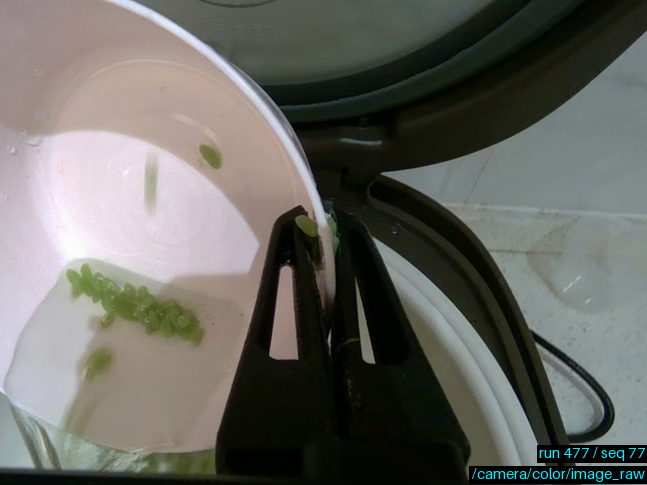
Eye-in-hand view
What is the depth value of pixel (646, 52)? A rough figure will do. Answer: 0.35 metres
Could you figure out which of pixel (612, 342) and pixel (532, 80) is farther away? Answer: pixel (612, 342)
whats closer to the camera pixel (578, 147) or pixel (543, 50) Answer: pixel (543, 50)
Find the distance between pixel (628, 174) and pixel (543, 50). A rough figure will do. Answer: 0.34 metres
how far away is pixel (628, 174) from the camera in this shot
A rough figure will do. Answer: 0.43 metres
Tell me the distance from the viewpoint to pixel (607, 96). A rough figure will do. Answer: 0.38 metres
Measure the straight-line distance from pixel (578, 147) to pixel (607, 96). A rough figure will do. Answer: 0.05 metres
